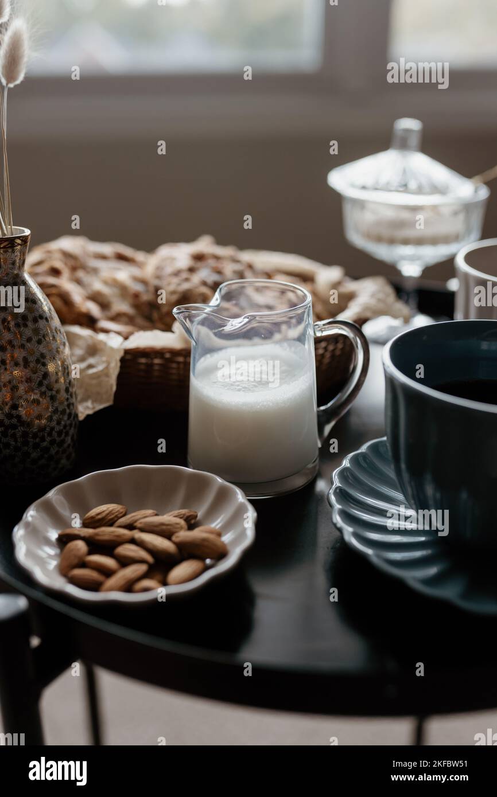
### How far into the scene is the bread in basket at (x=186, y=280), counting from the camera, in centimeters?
78.6

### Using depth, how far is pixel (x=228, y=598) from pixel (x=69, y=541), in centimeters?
8.2

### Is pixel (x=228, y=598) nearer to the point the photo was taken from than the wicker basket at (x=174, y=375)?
yes

